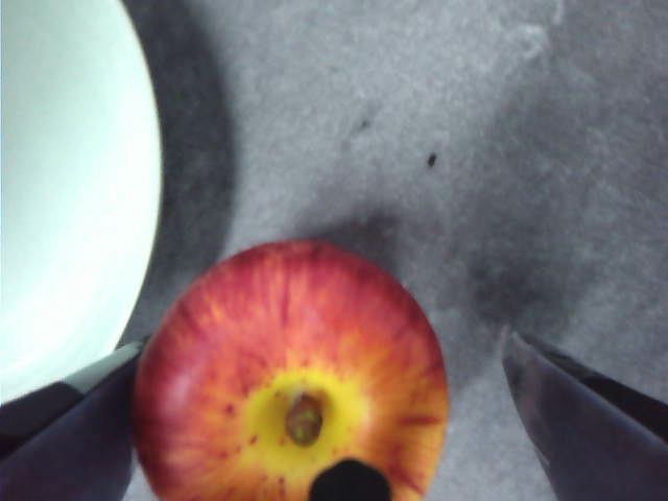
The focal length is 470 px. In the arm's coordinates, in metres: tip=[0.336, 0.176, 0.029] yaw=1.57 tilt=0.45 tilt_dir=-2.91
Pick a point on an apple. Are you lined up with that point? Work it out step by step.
Apple: at (293, 365)
Where the gripper would land: (341, 339)
Gap right in the image ≈ -0.005 m
Gap up in the image ≈ 0.000 m
Image right, in the arm's axes = (cos(yaw), sin(yaw)) = (cos(1.57), sin(1.57)) = (0.001, 1.000)
Image up, in the arm's axes = (-sin(yaw), cos(yaw)) = (-1.000, 0.001)
Move = gap right × image right + gap up × image up = -0.005 × (0.001, 1.000) + 0.000 × (-1.000, 0.001) = (0.000, -0.005) m
Target = tip + move = (0.336, 0.176) + (0.000, -0.005) = (0.336, 0.171) m
Distance to move = √(0.000² + (-0.005)²) = 0.005 m
Lined up (within 0.02 m)? 0.005 < 0.02, so yes
